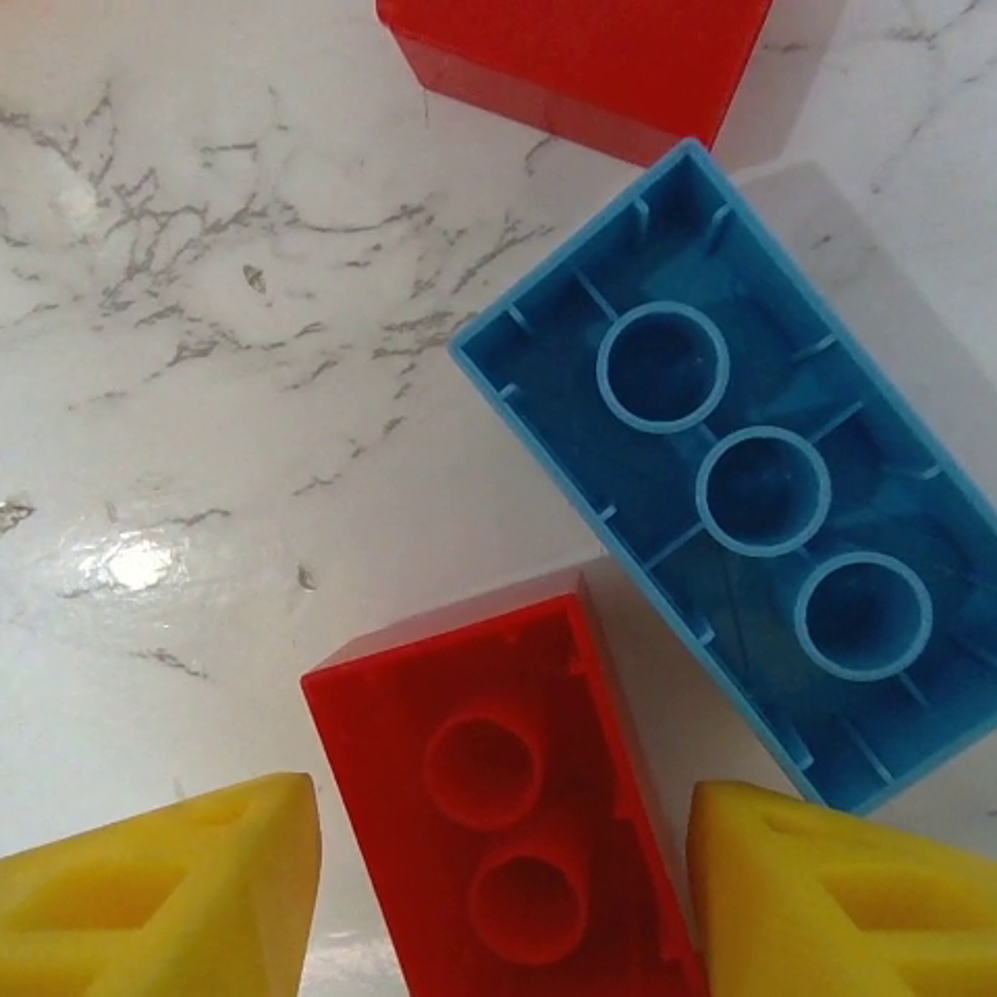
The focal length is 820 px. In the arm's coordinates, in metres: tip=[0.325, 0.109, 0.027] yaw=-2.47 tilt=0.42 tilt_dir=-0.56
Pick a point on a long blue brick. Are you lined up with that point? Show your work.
Long blue brick: at (782, 489)
Going straight down, the gripper lands at: (505, 820)
Gap right in the picture ≈ 0.030 m
Gap up in the picture ≈ 0.038 m
Picture right, in the arm's axes = (cos(yaw), sin(yaw)) = (cos(-2.47), sin(-2.47)) = (-0.783, -0.622)
Picture up, in the arm's axes = (-sin(yaw), cos(yaw)) = (0.622, -0.783)
Move = gap right * picture right + gap up * picture up = 0.030 * (-0.783, -0.622) + 0.038 * (0.622, -0.783) = (0.000, -0.048) m
Target = tip + move = (0.325, 0.109) + (0.000, -0.048) = (0.325, 0.061) m
Length of the move = sqrt(0.000^2 + (-0.048)^2) = 0.048 m
Lined up (within 0.02 m)? 0.048 >= 0.02, so no
